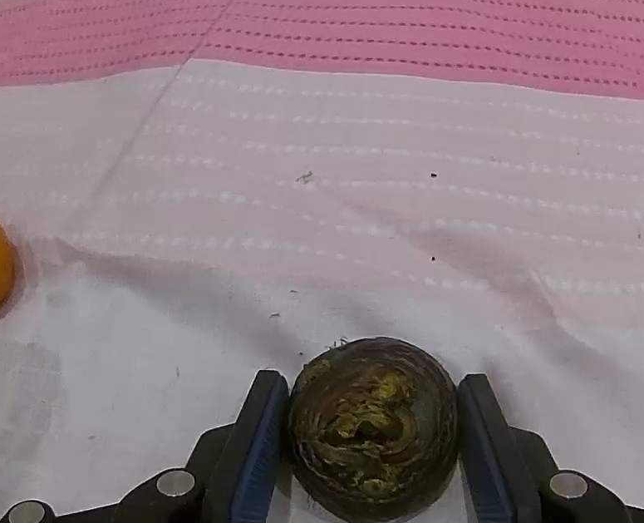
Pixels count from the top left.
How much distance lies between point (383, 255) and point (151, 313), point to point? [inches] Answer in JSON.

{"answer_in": 2.8}

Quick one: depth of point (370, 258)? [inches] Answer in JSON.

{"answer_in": 6.1}

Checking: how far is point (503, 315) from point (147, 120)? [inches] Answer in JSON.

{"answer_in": 6.4}

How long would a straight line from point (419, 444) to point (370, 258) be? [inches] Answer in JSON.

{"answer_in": 2.7}

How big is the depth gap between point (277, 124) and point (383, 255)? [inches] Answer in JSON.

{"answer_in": 1.7}

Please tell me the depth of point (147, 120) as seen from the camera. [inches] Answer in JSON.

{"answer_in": 8.1}

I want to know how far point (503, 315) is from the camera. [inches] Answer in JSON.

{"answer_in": 5.5}

